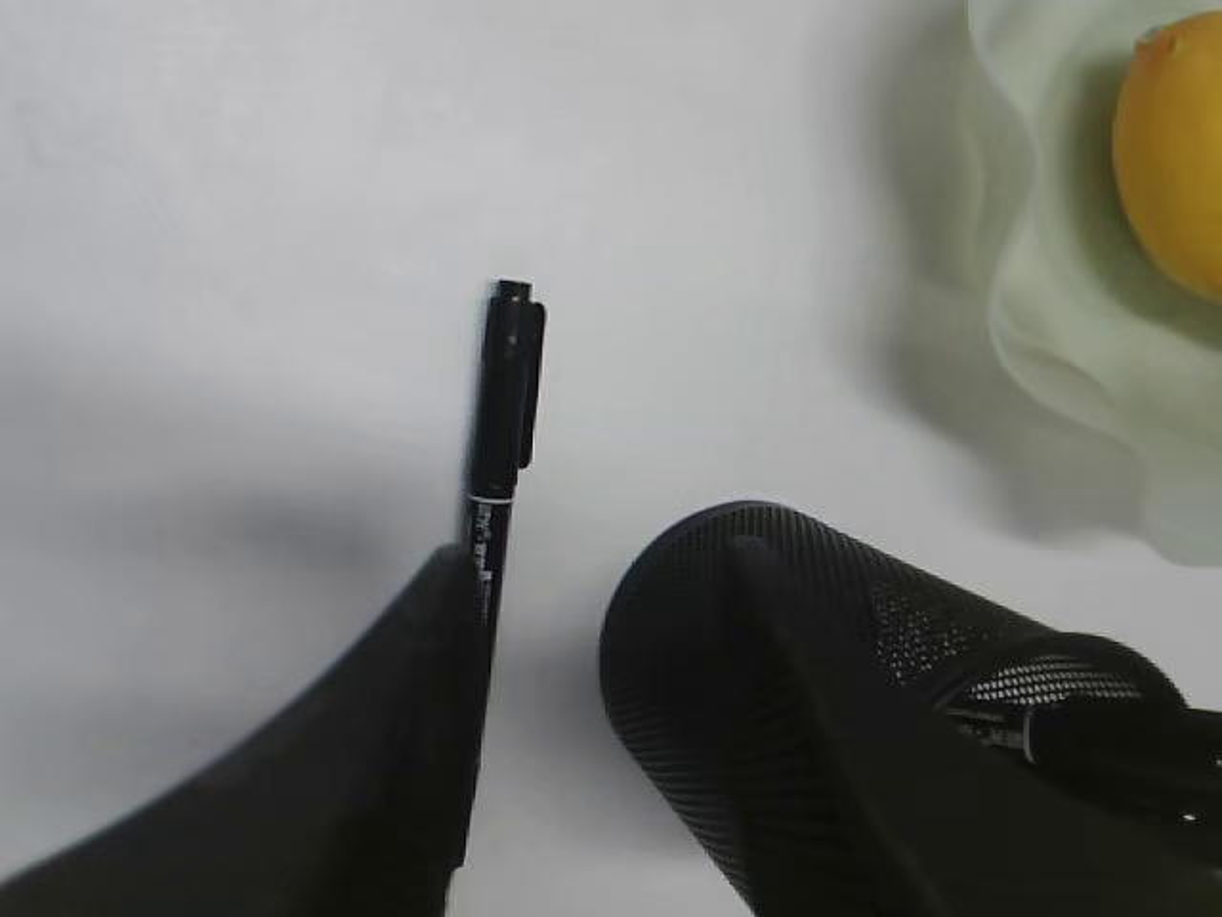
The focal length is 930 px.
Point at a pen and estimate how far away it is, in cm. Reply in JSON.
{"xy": [503, 440], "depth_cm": 20.8}
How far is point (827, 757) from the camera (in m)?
0.075
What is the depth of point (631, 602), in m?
0.225
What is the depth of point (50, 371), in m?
0.185
